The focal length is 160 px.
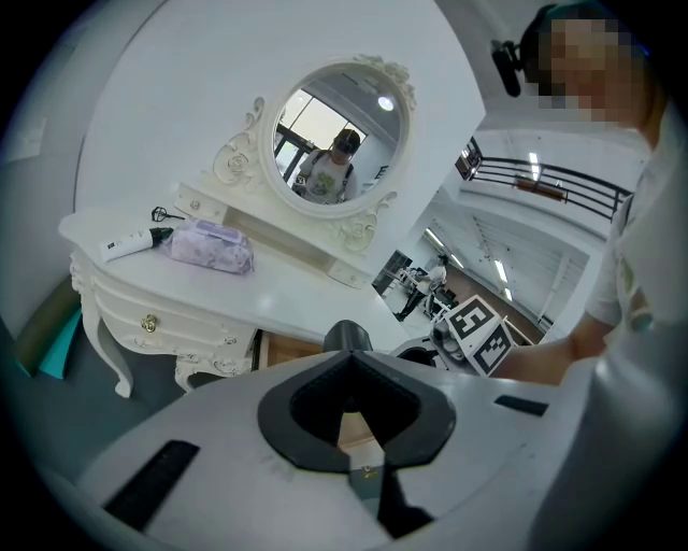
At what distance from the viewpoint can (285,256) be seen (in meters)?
0.521

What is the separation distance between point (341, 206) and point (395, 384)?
1.994ft

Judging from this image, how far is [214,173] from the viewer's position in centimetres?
39.5

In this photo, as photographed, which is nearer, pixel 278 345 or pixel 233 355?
pixel 233 355

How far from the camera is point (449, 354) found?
0.600ft

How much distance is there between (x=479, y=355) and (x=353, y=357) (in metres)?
0.159

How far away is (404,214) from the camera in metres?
0.702

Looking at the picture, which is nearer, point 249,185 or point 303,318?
point 303,318

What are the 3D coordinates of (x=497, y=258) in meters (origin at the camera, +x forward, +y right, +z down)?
(3.346, 3.936, -0.396)

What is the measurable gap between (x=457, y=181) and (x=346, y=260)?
3117 millimetres

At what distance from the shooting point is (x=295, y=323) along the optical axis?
0.296 metres

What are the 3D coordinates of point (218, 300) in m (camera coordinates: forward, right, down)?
(0.228, -0.212, 0.045)

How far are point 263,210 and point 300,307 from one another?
383 mm

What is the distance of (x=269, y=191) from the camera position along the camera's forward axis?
0.487 meters

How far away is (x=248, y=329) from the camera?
275 mm

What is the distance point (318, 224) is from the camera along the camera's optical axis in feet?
1.946

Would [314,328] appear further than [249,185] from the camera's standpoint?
No

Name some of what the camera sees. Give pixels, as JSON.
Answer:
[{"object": "oval mirror", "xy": [339, 135]}]
